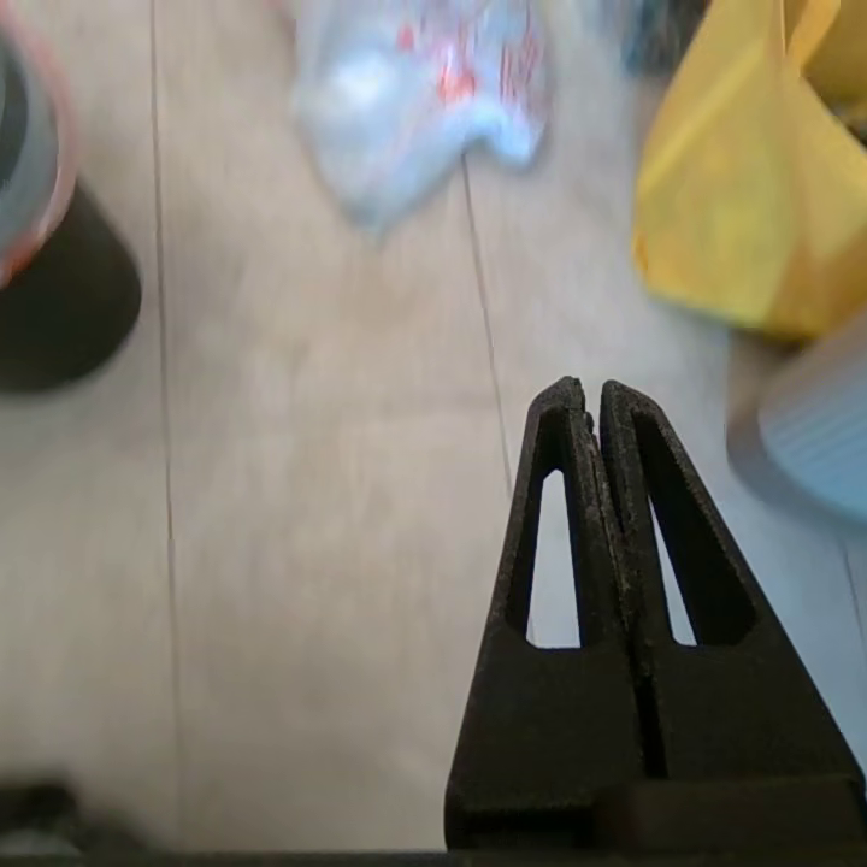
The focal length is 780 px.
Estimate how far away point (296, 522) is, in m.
0.691
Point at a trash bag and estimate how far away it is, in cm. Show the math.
Position in the image: (422, 70)
Edges: (294, 116), (548, 107)
Size in pixels = √((548 − 294)² + (116 − 107)²) = 254 px
Real size ≈ 23.9 cm
Distance = focal length × real size / size in pixels = 780 × 23.9 / 254 = 73.4 cm
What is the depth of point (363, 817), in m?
0.642
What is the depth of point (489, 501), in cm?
71.2
